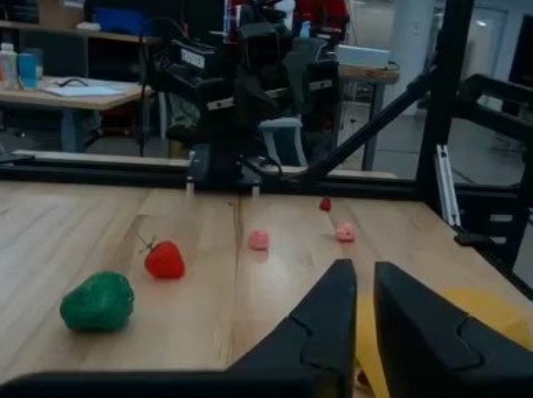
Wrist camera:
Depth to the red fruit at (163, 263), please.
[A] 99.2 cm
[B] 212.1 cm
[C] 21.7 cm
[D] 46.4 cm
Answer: [D] 46.4 cm
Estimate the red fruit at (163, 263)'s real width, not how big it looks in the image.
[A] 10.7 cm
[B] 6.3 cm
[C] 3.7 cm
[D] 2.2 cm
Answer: [C] 3.7 cm
